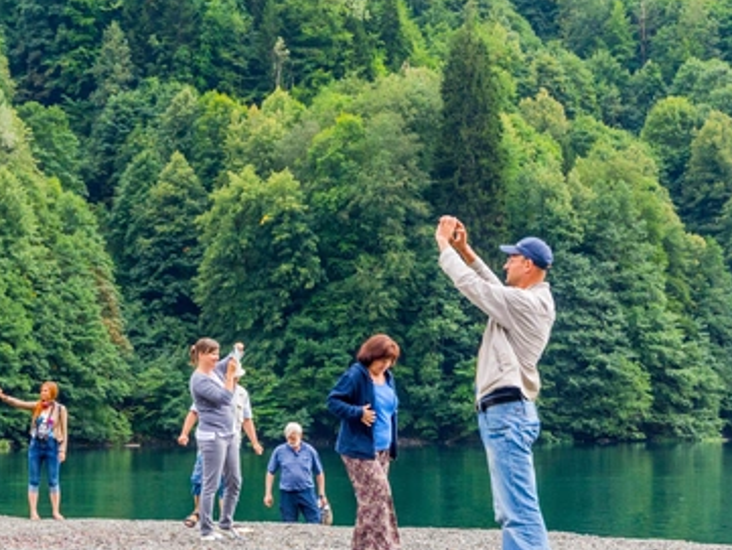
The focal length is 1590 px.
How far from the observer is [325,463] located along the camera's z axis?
213 ft

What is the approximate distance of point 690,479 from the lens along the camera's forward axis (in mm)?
55703

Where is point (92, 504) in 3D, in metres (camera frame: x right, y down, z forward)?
(-7.06, 5.91, 40.59)

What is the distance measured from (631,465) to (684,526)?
28.1m

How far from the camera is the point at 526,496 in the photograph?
11655mm

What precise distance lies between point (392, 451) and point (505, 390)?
601 centimetres

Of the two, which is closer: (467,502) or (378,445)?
(378,445)

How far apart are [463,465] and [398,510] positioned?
24417 mm

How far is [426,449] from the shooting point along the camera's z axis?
79.4 m

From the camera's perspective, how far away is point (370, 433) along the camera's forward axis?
16.6 metres

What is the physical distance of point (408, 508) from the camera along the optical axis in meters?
40.7

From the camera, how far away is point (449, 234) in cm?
1164

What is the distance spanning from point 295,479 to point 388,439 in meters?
7.92

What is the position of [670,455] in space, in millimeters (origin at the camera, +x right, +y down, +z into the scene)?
(14189, 8450, 74984)

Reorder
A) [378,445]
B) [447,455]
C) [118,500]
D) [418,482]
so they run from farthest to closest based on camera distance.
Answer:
1. [447,455]
2. [418,482]
3. [118,500]
4. [378,445]

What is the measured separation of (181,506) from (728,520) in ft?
44.0

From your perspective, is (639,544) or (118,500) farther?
(118,500)

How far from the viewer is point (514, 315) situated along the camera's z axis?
11.6m

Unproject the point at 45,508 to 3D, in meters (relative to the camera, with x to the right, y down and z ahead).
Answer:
(-7.71, 5.61, 37.78)

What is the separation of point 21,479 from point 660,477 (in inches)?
871

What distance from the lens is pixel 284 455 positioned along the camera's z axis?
82.2ft

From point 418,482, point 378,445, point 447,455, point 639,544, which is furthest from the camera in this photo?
point 447,455

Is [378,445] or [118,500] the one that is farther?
[118,500]
